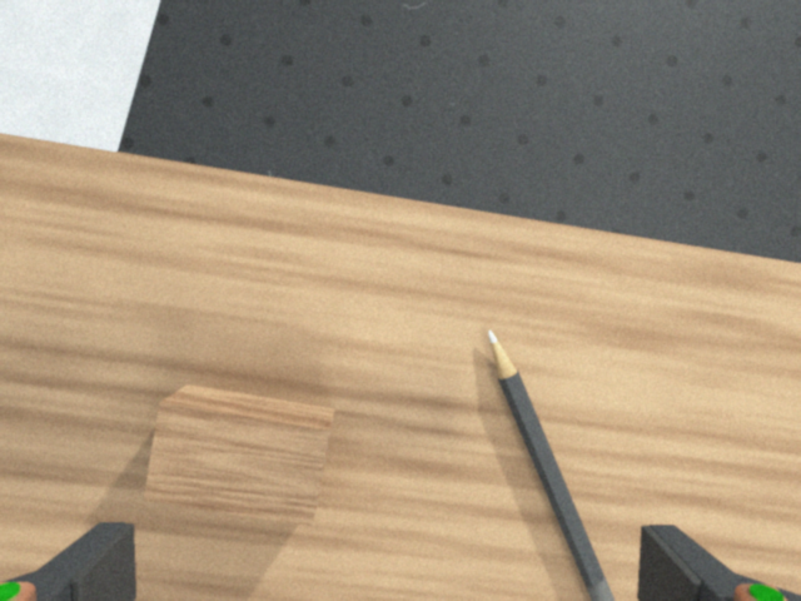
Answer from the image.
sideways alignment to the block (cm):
4.3 to the left
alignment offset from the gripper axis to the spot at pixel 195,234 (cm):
6.3 to the left, then 6.9 up
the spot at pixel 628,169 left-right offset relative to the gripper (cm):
8.1 to the right
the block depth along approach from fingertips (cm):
4.5
